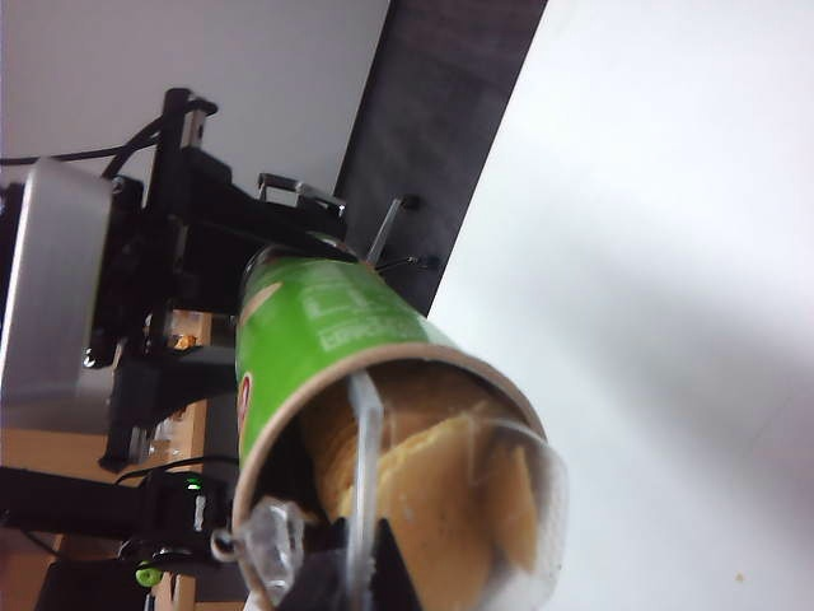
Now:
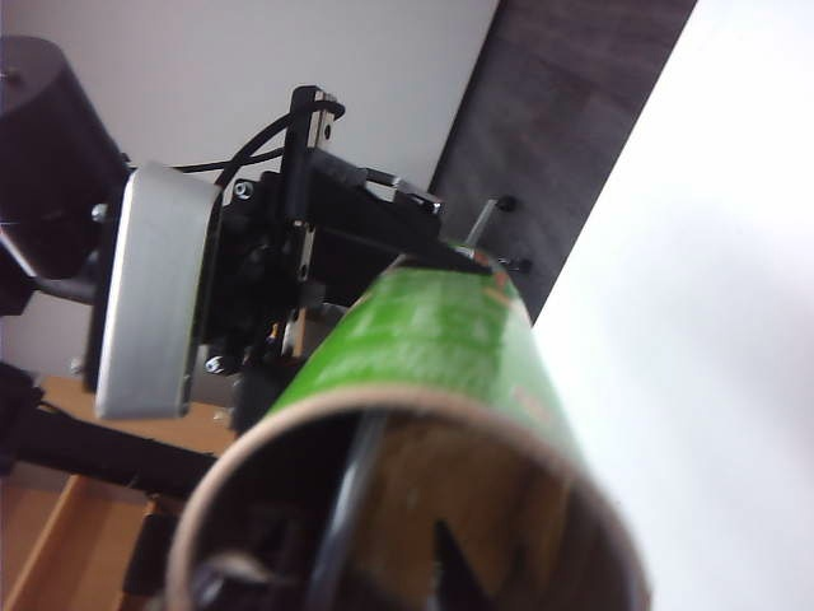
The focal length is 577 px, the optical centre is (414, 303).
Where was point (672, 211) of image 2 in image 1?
[541, 193]
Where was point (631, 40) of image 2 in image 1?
[516, 38]
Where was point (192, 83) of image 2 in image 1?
[70, 90]
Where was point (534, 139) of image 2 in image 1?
[433, 137]
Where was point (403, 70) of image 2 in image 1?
[298, 72]
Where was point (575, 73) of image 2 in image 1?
[467, 71]
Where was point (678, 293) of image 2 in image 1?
[550, 271]
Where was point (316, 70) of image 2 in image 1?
[205, 74]
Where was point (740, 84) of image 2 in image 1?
[593, 67]
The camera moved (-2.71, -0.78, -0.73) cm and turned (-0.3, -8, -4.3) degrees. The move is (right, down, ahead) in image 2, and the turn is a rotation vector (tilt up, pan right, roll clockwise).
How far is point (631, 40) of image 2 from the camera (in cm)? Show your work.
Same point in image 1: (516, 38)
Lens distortion: small
Corrected for the turn = (516, 38) rotated by (0.3, 8, 4.3) degrees = (623, 36)
Shift in x = 623 - 631 = -8 px, too small to triangulate
Estimated depth ≈ 180.2 cm
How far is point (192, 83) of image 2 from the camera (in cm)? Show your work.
Same point in image 1: (70, 90)
Lens distortion: small
Corrected for the turn = (70, 90) rotated by (0.3, 8, 4.3) degrees = (186, 80)
Shift in x = 186 - 192 = -6 px, too small to triangulate
Estimated depth ≈ 252.3 cm
